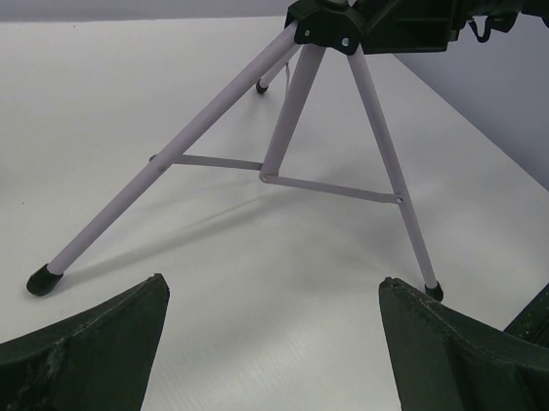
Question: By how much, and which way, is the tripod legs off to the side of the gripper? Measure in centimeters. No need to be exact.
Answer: Left 9 cm

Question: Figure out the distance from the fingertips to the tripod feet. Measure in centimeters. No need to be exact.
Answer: About 27 cm

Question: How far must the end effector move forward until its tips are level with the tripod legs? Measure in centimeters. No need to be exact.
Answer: About 17 cm

